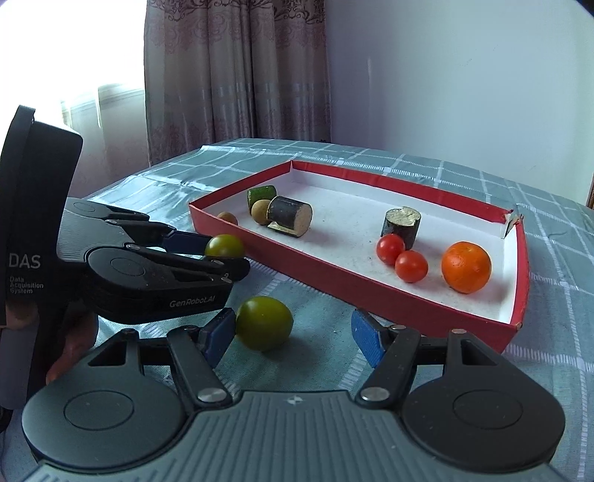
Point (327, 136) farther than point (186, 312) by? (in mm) Roughly 1204 millimetres farther from the camera.
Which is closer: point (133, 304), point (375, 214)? Point (133, 304) is closer.
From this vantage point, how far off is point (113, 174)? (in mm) Depth: 841 millimetres.
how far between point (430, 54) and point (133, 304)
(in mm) 1208 millimetres
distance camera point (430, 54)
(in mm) Somewhere near 797 millimetres.
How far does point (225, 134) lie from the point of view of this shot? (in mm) Depth: 936 millimetres.
